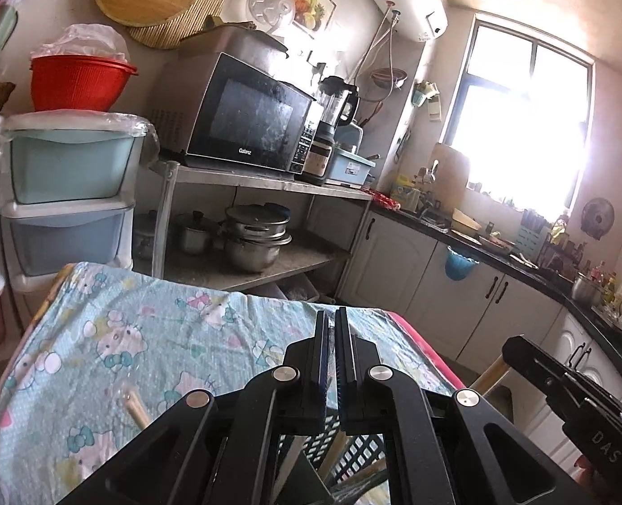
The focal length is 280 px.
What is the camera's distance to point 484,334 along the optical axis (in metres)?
1.245

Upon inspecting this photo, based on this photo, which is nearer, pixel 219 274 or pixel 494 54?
pixel 219 274

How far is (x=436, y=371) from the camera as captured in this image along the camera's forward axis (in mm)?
496

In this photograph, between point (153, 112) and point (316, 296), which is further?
point (316, 296)

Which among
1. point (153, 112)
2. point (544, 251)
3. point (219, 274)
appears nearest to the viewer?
point (153, 112)

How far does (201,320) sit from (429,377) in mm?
444

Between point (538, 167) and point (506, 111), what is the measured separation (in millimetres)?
501

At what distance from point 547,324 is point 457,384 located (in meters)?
1.120

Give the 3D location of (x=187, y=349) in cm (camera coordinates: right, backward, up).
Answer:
(-18.8, -37.3, -14.5)

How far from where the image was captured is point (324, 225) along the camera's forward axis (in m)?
1.678

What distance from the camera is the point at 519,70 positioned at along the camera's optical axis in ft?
4.479

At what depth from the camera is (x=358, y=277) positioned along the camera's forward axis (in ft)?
5.303

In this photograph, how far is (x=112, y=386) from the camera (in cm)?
25.2

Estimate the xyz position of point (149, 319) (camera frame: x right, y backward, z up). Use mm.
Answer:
(-271, -397, -109)

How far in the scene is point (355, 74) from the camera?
4.700 feet

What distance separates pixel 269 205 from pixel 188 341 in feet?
2.931

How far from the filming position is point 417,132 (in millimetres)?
1798

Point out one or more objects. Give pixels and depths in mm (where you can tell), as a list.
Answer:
- light blue cartoon-print cloth (148,328): 376 mm
- chopstick (133,411)
